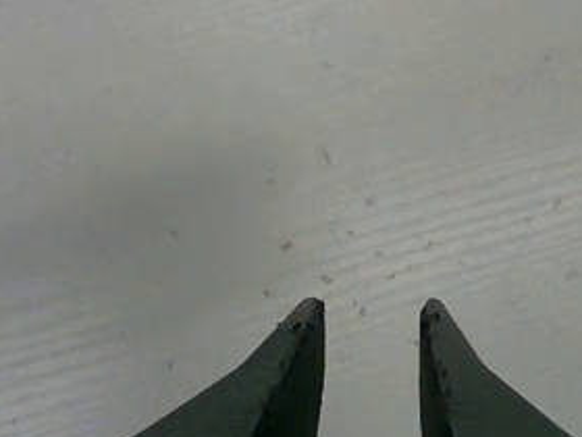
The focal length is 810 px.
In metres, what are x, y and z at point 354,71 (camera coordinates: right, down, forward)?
(0.019, -0.044, 0.241)

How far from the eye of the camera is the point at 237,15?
0.237m

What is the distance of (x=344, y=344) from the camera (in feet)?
0.830

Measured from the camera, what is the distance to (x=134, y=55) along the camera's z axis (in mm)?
236

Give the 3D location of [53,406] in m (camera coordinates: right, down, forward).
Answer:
(-0.069, 0.055, 0.248)

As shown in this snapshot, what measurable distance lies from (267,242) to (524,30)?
0.103m

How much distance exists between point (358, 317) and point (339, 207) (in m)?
0.035

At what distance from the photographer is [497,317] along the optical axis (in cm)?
25.6

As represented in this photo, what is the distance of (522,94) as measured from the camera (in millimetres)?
246

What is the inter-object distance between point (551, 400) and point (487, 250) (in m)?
0.057

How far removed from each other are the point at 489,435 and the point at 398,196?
0.165 m

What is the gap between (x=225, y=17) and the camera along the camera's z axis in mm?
236

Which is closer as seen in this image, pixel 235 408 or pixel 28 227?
pixel 235 408

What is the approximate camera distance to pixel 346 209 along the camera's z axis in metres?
0.247

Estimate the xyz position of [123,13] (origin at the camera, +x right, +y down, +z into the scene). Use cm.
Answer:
(-4.6, -5.7, 23.4)

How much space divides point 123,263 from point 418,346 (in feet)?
0.297

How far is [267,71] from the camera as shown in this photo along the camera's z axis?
24.0 cm

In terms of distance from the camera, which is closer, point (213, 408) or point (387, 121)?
point (213, 408)

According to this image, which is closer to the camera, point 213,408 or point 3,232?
point 213,408

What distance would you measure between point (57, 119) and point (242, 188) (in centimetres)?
5.4

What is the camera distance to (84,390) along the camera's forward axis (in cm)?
24.8
